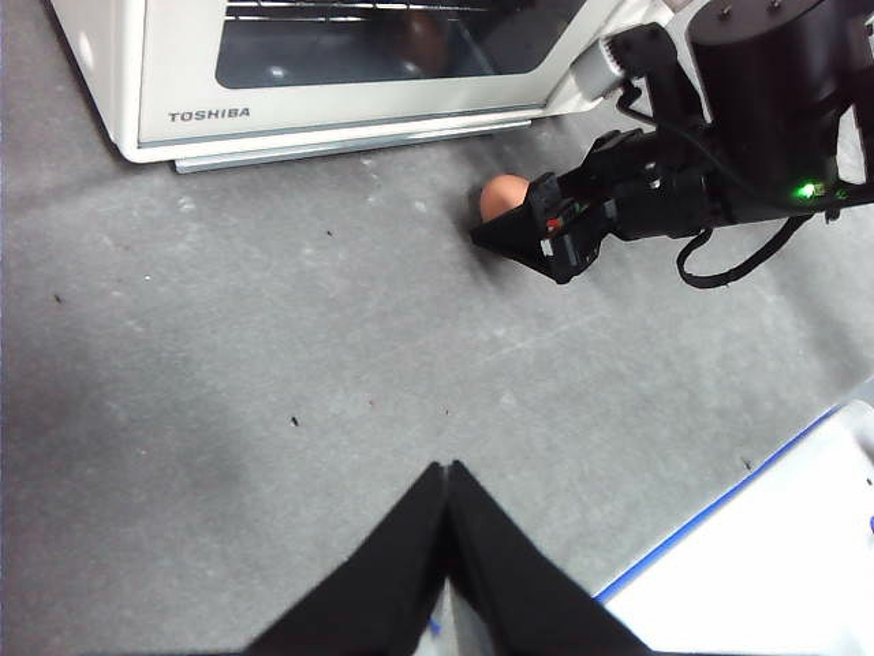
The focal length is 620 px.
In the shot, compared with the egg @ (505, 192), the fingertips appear lower.
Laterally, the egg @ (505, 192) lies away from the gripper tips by 0.039 meters right.
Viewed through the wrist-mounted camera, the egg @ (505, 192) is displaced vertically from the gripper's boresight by 0.011 meters up.
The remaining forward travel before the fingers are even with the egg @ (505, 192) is 0.322 meters.
